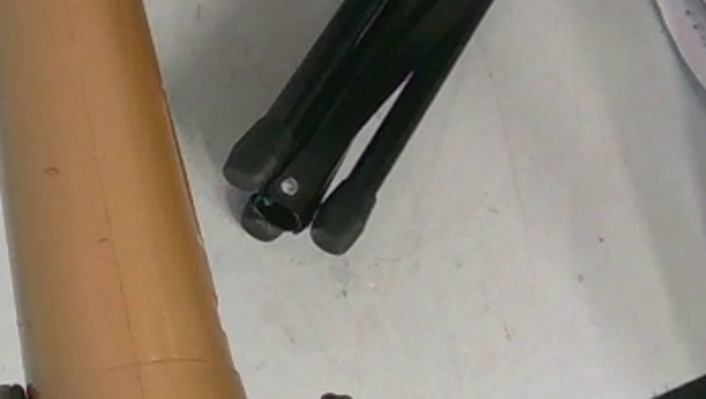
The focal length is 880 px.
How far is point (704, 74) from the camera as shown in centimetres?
54.9

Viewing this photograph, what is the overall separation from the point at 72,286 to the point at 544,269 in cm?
34.4

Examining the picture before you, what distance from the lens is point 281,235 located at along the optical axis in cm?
34.2

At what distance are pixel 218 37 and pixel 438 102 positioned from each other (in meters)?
0.116

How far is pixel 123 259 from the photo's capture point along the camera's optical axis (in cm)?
13.4

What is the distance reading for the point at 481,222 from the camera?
0.428 metres

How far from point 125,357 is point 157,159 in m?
0.038

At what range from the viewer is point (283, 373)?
0.346m

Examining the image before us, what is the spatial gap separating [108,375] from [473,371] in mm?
302

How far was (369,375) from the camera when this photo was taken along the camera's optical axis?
37.1 centimetres

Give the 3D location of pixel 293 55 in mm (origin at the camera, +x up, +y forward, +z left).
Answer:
(60, 380, 27)

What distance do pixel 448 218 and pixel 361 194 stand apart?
0.096m

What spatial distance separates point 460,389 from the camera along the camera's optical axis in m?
0.400

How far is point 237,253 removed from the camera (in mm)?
345

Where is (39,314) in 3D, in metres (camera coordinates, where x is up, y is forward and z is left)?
(-0.018, 0.131, 0.049)

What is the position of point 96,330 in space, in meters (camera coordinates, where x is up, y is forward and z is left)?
(-0.020, 0.127, 0.039)

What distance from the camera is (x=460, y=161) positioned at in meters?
0.427
